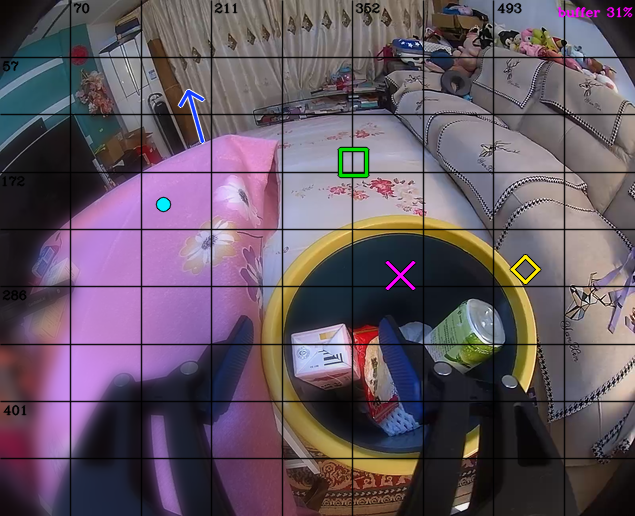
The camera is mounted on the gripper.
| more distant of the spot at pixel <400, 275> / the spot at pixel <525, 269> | spot at pixel <525, 269> |
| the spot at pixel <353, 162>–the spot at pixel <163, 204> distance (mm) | 1163 |
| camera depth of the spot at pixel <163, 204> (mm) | 271 |
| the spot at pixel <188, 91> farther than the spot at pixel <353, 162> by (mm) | 697 |
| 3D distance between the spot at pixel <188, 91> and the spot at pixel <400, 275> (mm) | 2949 |
